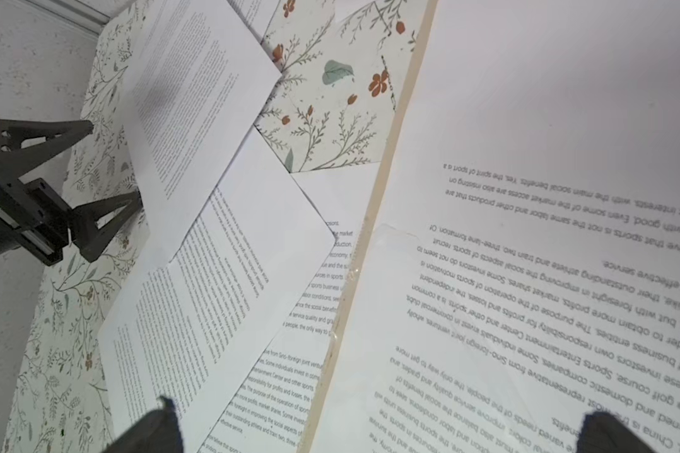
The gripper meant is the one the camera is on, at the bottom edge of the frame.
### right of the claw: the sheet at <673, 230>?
yep

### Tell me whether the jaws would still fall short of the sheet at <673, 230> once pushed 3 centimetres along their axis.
yep

